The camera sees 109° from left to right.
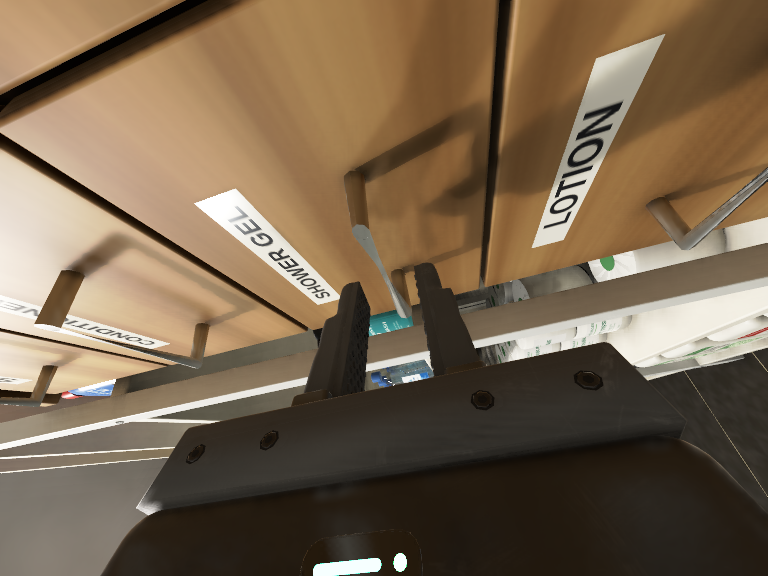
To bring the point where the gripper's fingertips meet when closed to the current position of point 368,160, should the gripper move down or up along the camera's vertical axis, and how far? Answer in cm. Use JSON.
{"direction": "up", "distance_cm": 5.6}

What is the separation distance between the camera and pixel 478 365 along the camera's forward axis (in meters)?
0.079

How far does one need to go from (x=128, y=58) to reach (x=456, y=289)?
0.734ft

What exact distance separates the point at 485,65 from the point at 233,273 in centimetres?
16.8

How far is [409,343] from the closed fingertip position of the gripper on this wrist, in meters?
0.123

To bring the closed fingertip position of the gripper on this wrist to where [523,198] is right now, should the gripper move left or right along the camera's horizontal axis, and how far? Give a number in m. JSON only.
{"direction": "right", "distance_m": 0.074}

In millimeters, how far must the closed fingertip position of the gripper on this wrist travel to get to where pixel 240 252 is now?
90

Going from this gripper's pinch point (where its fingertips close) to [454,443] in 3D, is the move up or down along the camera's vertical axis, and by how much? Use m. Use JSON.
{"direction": "down", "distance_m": 0.030}

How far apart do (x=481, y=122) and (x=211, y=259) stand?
0.517 ft

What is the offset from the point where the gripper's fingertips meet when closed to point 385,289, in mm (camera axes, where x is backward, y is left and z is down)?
(-70, 3, 1)

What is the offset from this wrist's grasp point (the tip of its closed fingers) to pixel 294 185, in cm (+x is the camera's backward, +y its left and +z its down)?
(2.8, 4.5, -4.7)

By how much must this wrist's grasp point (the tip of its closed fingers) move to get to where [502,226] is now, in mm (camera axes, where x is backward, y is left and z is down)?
(-20, -71, -39)

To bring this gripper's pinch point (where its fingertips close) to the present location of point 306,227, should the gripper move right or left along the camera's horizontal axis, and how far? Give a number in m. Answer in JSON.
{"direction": "left", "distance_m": 0.046}

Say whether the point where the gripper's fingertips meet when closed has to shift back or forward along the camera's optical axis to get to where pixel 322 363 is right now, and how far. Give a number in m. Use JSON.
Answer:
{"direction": "back", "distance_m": 0.052}

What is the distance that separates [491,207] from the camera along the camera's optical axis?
0.530 feet

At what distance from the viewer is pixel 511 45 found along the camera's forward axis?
0.092m

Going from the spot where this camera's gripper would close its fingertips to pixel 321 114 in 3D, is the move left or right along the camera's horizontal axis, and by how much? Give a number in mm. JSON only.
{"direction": "left", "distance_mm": 27}

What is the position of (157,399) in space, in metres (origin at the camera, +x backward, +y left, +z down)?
(-0.313, 0.256, 0.126)

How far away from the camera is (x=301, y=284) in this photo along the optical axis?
0.653 feet

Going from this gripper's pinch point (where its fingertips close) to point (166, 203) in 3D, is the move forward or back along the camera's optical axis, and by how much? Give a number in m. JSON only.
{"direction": "back", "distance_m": 0.030}
